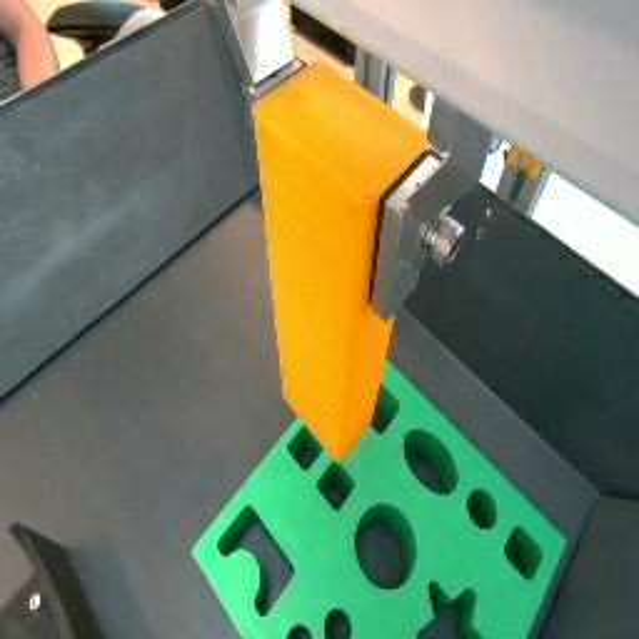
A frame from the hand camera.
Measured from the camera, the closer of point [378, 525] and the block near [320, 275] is the block near [320, 275].
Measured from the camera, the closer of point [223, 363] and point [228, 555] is point [228, 555].
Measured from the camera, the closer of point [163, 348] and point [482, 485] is point [482, 485].
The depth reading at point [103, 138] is 49.1cm.
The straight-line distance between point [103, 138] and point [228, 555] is 40.7cm.
